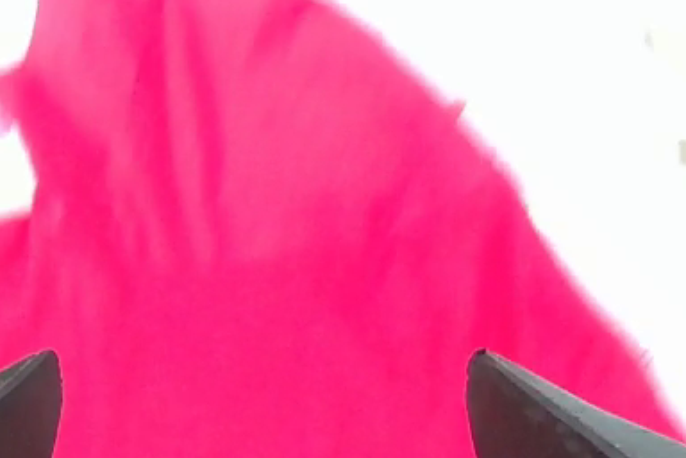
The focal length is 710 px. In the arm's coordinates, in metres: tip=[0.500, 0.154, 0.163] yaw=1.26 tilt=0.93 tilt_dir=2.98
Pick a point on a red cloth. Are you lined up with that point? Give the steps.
Red cloth: pixel (267, 256)
Going straight down, the gripper lands at: (335, 342)
Offset right in the picture ≈ -0.027 m
Offset up in the picture ≈ 0.035 m
Picture right, in the arm's axes = (cos(yaw), sin(yaw)) = (cos(1.26), sin(1.26)) = (0.306, 0.952)
Picture up, in the arm's axes = (-sin(yaw), cos(yaw)) = (-0.952, 0.306)
Move = offset right × picture right + offset up × picture up = -0.027 × (0.306, 0.952) + 0.035 × (-0.952, 0.306) = (-0.042, -0.015) m
Goal = tip + move = (0.500, 0.154) + (-0.042, -0.015) = (0.458, 0.139) m
Distance to move = √((-0.042)² + (-0.015)²) = 0.045 m
Lined up (within 0.02 m)? 0.045 ≥ 0.02, so no
